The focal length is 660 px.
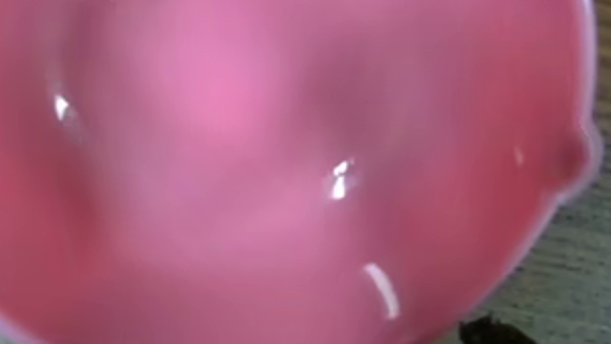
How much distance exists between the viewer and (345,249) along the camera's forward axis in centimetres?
10.3

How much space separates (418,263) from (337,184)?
1.7 centimetres

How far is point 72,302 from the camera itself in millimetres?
92

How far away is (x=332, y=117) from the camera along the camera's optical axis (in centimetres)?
10.2

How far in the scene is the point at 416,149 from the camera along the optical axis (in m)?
0.103

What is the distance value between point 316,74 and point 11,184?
0.047 meters

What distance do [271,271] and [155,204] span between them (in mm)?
20

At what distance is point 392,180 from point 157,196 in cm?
3.6

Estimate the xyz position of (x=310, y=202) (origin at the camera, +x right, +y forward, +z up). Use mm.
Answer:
(1, 104, -5)

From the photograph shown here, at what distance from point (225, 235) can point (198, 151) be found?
0.52 inches

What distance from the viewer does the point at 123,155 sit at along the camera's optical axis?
0.099 m

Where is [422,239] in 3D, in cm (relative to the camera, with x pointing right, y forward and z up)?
(1.8, 10.4, -1.0)

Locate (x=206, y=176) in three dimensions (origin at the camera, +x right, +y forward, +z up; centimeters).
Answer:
(-1.5, 10.1, 0.0)

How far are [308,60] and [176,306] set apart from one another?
0.134 ft

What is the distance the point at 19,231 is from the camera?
9.3 cm

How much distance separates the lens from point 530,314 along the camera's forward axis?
119 mm

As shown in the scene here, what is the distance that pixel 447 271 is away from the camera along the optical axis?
0.104 metres

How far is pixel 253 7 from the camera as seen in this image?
97 mm
